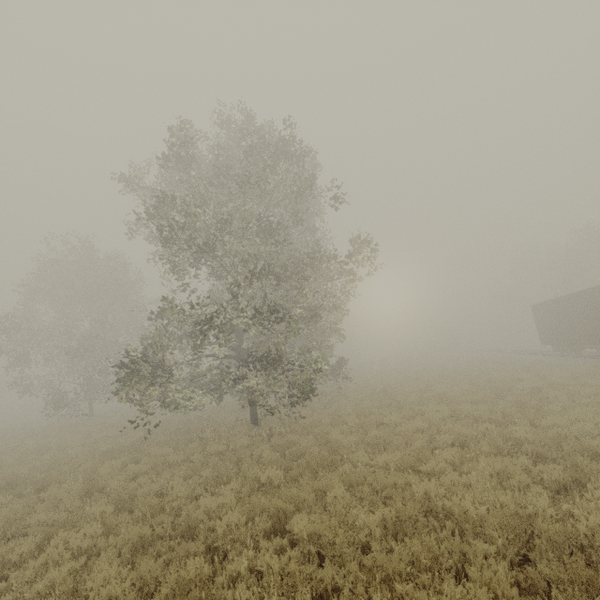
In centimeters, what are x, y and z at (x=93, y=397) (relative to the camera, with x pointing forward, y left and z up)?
(2388, 1645, -772)

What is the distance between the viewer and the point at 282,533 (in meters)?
6.05

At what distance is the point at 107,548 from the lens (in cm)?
577

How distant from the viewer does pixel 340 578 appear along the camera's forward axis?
4359 millimetres

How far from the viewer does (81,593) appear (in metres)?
4.60

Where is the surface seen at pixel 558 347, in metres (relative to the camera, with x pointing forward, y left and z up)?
(25.12, -21.63, -3.97)

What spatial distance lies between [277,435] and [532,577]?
1022cm

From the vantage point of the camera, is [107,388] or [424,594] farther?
[107,388]

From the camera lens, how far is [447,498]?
6.17 meters

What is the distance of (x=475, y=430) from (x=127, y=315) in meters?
31.3

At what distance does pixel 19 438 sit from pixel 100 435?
9.09 m

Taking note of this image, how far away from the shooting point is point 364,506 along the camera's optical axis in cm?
614

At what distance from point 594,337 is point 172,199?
26671 millimetres

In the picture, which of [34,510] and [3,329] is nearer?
[34,510]

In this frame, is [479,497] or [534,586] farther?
[479,497]

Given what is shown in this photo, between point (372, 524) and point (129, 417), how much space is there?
24.7 m

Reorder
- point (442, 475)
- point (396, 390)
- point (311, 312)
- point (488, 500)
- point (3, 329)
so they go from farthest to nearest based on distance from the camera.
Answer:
point (3, 329)
point (396, 390)
point (311, 312)
point (442, 475)
point (488, 500)

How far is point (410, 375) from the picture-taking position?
2894 cm

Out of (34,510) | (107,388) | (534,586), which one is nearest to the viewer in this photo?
(534,586)

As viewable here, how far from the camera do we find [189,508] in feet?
22.8
